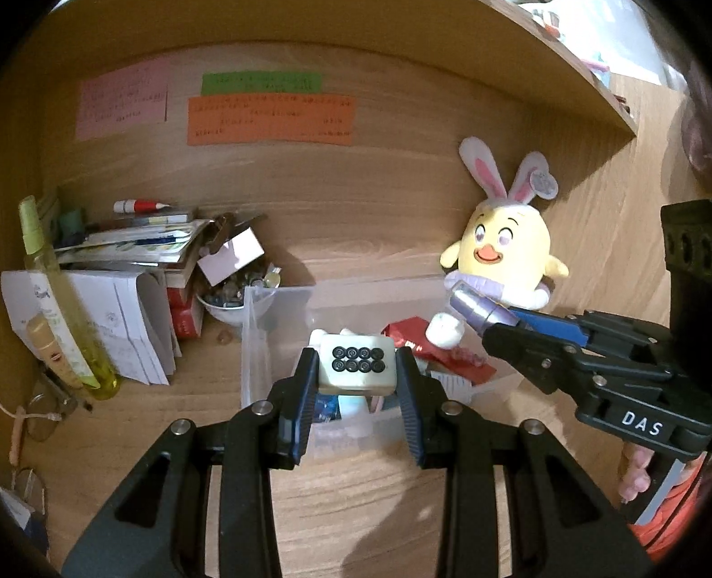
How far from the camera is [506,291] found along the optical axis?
330 millimetres

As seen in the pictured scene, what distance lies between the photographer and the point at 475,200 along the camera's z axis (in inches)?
16.99

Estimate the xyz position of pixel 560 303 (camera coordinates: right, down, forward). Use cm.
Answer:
(33.7, 2.5, 36.8)

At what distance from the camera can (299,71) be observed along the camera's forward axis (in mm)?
249

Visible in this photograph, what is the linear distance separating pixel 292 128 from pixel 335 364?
0.964 feet

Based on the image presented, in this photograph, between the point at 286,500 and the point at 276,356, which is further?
the point at 276,356

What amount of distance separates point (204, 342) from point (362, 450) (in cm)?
21.9

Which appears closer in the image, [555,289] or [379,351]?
[379,351]

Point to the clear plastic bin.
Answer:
[276, 337]

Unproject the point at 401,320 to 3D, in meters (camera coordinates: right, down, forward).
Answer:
(0.058, 0.041, 0.354)

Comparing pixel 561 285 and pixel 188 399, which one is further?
pixel 561 285

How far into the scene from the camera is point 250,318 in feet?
0.783

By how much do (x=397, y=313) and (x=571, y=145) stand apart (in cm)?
38.8

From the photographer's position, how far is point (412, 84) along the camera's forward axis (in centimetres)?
29.4

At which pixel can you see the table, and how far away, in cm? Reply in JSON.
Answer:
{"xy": [358, 513], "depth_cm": 16.7}

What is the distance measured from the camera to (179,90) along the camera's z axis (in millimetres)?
211

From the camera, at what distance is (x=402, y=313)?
0.347 metres

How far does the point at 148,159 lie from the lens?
242 mm

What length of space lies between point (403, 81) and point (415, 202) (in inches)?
7.24
